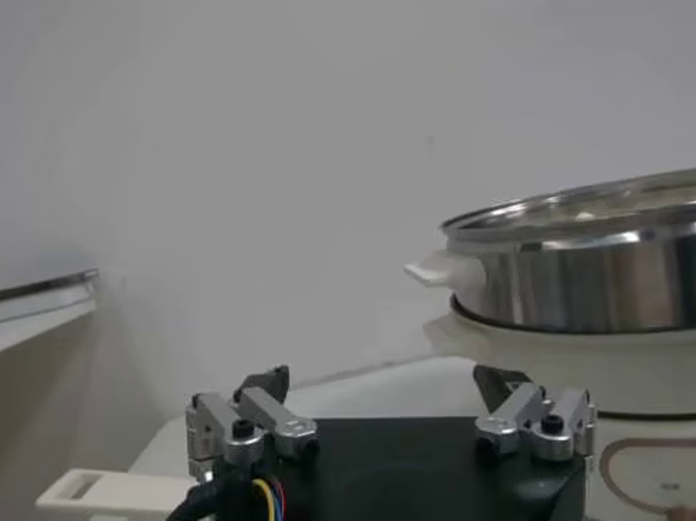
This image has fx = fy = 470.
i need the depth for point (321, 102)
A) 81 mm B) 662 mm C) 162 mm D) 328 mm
B
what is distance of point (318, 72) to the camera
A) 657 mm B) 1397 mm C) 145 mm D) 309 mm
A
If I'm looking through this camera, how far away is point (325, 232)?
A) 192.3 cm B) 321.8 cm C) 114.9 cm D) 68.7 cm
D
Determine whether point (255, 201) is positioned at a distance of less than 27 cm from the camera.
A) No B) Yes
A
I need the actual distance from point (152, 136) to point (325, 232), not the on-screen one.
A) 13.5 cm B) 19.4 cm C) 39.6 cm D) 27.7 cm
D
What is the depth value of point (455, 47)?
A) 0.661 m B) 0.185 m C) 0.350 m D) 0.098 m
A
